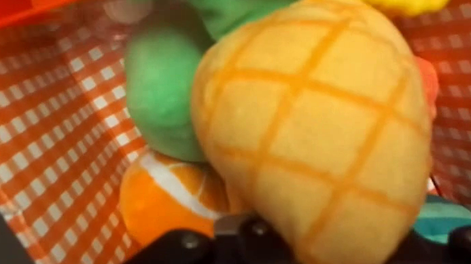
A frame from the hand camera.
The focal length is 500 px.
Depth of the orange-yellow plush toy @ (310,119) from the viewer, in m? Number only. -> 0.114
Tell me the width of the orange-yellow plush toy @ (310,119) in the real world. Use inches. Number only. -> 2.0
